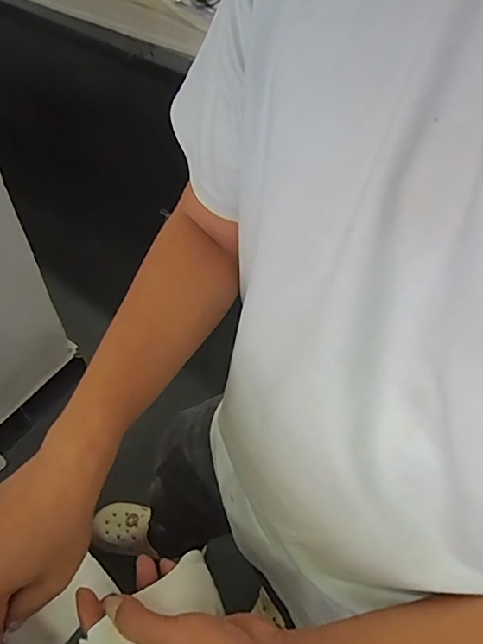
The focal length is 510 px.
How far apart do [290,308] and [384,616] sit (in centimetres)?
20.8

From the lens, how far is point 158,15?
1.368 metres

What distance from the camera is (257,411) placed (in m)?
0.364

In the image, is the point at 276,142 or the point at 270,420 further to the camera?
the point at 270,420

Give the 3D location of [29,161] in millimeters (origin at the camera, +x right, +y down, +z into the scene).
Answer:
(-738, -559, 1699)

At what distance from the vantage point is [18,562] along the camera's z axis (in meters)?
0.307

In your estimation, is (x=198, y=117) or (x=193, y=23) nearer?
(x=198, y=117)

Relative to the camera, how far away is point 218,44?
0.325 m

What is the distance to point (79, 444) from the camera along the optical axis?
13.12 inches

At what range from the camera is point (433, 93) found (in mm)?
198

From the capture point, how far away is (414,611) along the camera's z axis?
1.091 feet

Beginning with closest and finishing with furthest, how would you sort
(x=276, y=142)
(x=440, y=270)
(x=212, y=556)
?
(x=440, y=270)
(x=276, y=142)
(x=212, y=556)

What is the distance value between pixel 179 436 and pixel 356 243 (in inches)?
19.30

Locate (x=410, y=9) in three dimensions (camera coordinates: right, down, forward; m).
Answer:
(0.065, -0.121, 0.199)

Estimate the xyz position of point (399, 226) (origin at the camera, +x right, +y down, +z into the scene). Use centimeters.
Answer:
(6.7, -4.1, 22.2)

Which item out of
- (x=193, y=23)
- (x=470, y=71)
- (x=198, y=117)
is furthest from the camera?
(x=193, y=23)

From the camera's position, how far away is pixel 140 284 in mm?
397

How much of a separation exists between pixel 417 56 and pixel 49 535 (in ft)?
1.063

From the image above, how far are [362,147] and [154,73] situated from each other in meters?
1.794

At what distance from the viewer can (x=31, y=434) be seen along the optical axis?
1309mm

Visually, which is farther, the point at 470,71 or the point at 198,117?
the point at 198,117

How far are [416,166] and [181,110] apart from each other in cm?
24.0

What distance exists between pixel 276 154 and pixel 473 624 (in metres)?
0.301
